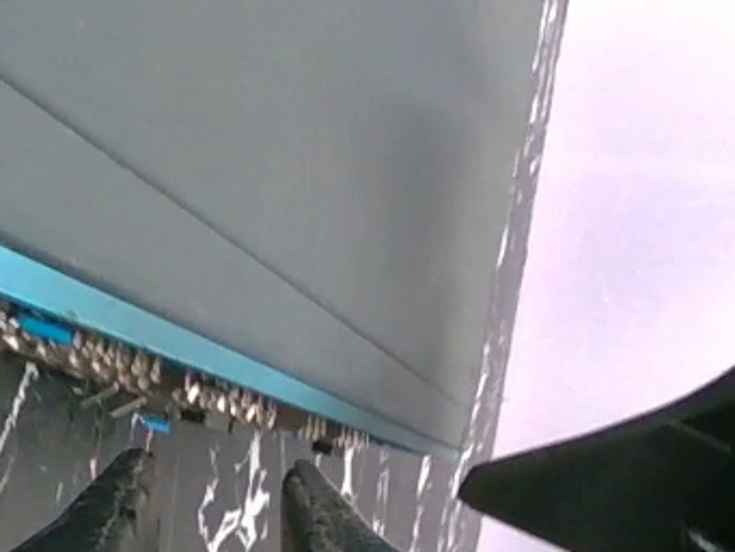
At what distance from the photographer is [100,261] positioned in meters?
0.112

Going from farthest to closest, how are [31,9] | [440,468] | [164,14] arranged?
[440,468]
[164,14]
[31,9]

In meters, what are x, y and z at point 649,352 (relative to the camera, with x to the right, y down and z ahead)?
(0.218, 0.062, 0.766)

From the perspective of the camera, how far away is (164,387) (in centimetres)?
15.4

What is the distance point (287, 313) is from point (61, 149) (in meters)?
0.077

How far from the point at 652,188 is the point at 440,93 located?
553 mm

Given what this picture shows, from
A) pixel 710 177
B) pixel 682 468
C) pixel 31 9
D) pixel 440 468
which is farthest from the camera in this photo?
pixel 710 177

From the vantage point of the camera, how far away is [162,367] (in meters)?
0.148

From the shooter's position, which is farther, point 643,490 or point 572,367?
point 572,367

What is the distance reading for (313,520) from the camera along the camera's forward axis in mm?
110

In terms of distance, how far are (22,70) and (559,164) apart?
28.79 inches

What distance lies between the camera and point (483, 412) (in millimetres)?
678

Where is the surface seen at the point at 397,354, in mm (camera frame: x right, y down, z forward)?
(7, 22, 256)

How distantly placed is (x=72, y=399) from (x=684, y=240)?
658 mm

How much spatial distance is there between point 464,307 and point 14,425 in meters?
0.196

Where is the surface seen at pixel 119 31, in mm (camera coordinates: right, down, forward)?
(-30, -29, 111)

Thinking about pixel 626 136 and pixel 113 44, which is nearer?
pixel 113 44

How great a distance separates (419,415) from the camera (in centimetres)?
29.1

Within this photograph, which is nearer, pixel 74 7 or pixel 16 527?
pixel 74 7

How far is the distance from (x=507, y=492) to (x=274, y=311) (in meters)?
0.153

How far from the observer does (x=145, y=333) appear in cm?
12.6

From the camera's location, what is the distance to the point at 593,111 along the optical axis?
79.4 cm

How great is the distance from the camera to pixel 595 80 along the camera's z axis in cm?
79.6
